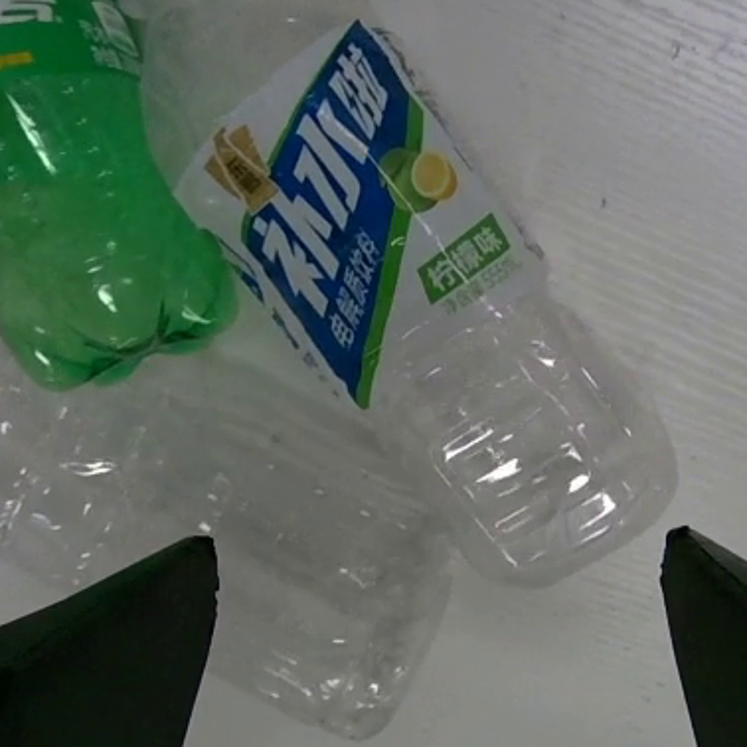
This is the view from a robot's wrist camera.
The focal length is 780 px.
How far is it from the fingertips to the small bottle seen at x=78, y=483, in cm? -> My estimate: 19 centimeters.
